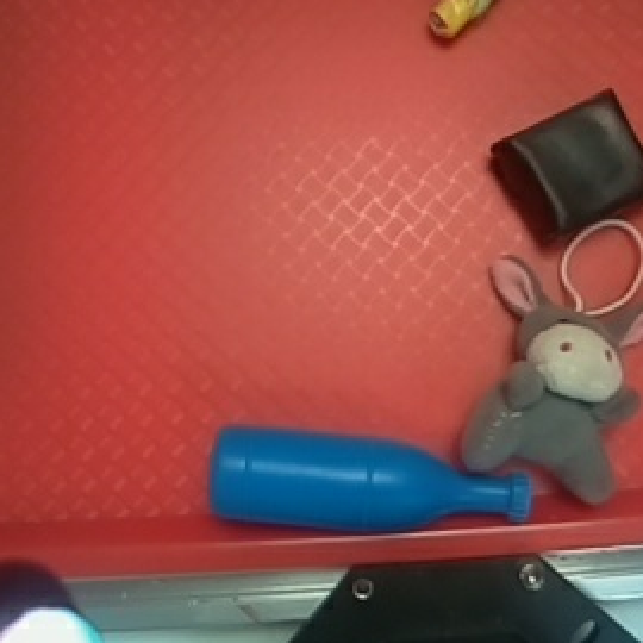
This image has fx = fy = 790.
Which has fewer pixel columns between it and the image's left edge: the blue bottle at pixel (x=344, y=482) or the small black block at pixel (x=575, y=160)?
The blue bottle.
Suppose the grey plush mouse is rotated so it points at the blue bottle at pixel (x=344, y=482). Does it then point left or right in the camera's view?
Left.
